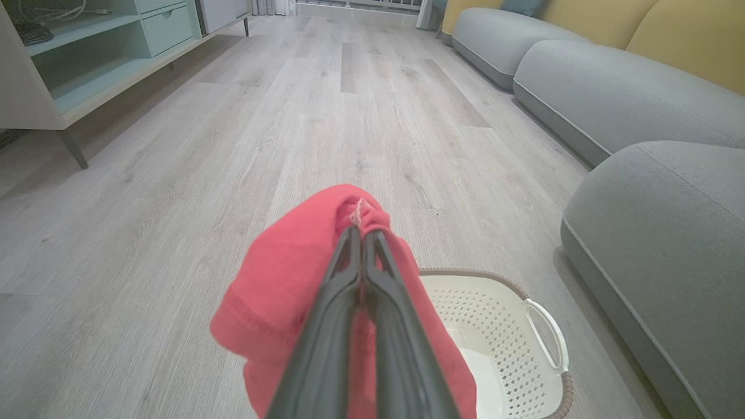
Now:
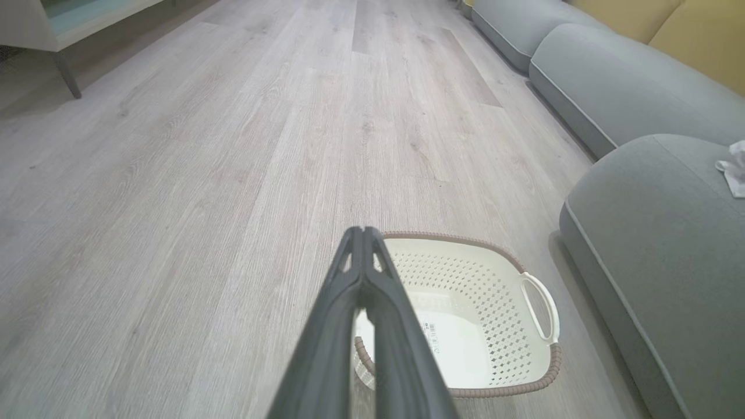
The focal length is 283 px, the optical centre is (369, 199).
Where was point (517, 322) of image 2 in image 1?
[526, 351]
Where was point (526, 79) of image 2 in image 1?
[512, 96]
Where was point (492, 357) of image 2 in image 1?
[507, 390]
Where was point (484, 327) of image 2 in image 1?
[496, 358]
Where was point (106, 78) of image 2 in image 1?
[111, 146]
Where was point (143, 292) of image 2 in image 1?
[152, 356]
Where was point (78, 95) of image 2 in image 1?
[85, 166]
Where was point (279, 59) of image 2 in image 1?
[272, 109]
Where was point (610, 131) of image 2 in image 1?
[600, 138]
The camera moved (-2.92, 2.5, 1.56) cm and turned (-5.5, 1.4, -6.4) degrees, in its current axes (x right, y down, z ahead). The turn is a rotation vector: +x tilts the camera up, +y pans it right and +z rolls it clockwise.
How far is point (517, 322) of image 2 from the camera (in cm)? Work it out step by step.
In image 1: (526, 351)
Lens distortion: small
Corrected for the turn = (526, 351) rotated by (5.5, -1.4, 6.4) degrees = (495, 331)
Shift in x = 495 - 517 = -22 px
Pixels from centre = 495 - 369 = 126 px
Depth = (focal length * move right - pixels from centre * move ahead) / shift = (283 * (-2.92) - 126 * 1.56) / (-22) = (-826.36 - 196.56) / (-22) = -1022.92 / (-22) = 46.5 cm
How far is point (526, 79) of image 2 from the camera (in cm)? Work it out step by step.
In image 1: (512, 96)
Lens distortion: small
Corrected for the turn = (512, 96) rotated by (5.5, -1.4, 6.4) degrees = (521, 83)
Shift in x = 521 - 526 = -5 px, too small to triangulate
Estimated depth: about 175.5 cm
